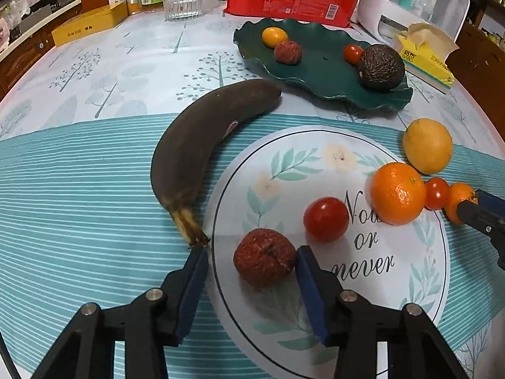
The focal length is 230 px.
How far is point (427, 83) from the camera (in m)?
0.309
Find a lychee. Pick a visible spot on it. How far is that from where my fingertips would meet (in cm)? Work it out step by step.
Where the fingertips would meet: at (247, 253), depth ≈ 13.1 cm
Lychee: at (264, 256), depth ≈ 10.6 cm
Ahead = object depth − fingertip depth = 10.6 − 13.1 = -2.5 cm
Right of the fingertips ≈ 0.8 cm
Down from the fingertips ≈ -0.5 cm
Straight-line distance = √(ahead² + right² + down²) = √((-2.5)² + 0.8² + (-0.5)²) = 2.7 cm
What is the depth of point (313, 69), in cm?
23.7
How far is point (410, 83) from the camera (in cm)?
28.5
